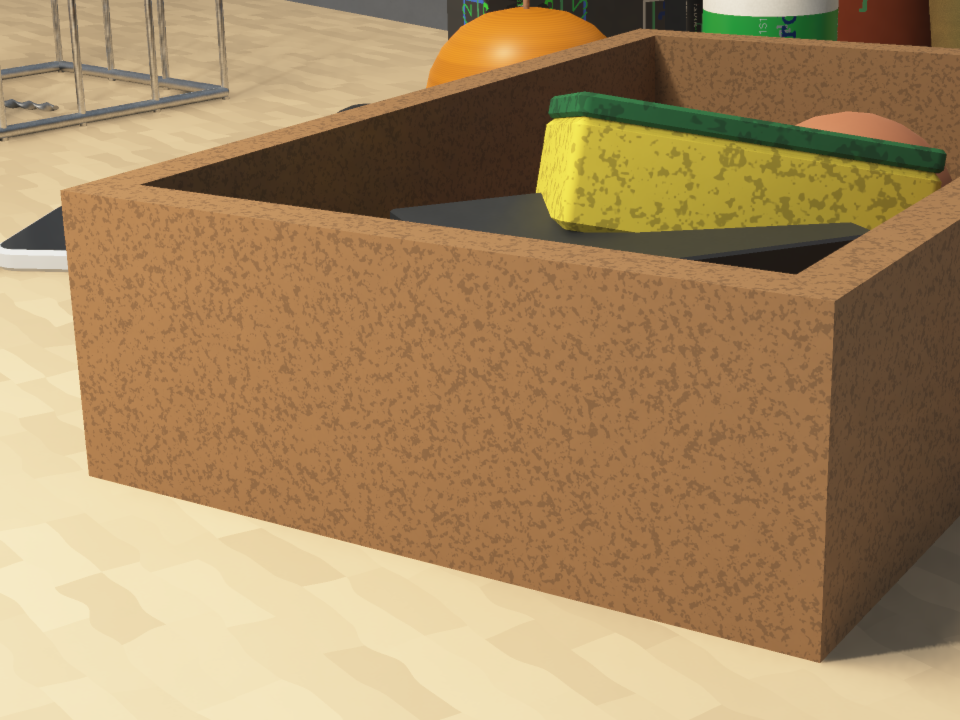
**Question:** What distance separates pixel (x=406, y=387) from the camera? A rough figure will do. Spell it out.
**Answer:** thirty-nine centimetres

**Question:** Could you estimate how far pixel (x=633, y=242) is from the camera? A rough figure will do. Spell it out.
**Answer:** forty-three centimetres

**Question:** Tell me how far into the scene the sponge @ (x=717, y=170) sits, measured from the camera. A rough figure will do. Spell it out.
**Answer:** forty-four centimetres

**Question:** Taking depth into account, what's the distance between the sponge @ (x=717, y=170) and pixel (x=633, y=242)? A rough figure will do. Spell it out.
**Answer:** three centimetres

